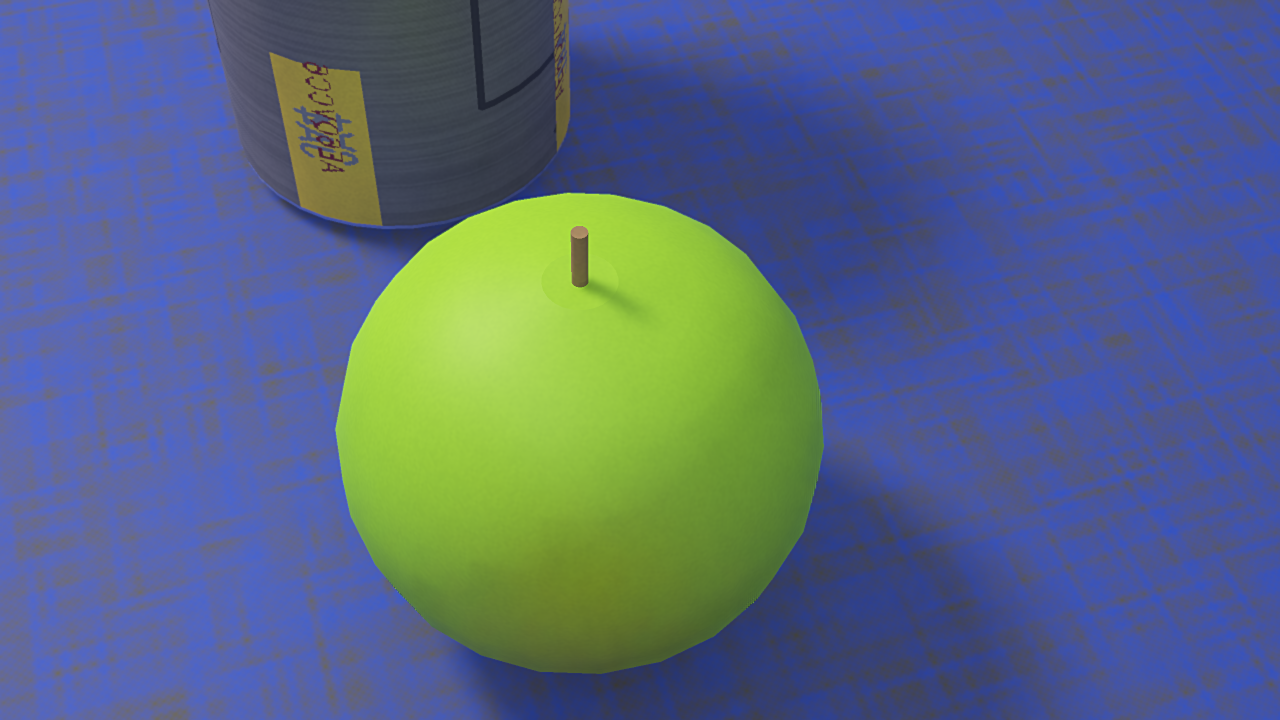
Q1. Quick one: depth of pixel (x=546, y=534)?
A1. 21.8 centimeters.

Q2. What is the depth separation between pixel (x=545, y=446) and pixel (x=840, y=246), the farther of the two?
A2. 11.7 centimeters.

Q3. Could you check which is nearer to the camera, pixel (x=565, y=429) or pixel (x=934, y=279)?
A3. Pixel (x=565, y=429).

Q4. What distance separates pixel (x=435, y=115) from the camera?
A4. 30.5 centimeters.

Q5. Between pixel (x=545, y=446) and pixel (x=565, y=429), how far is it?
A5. 0.4 centimeters.

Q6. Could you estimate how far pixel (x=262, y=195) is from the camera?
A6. 33.8 centimeters.

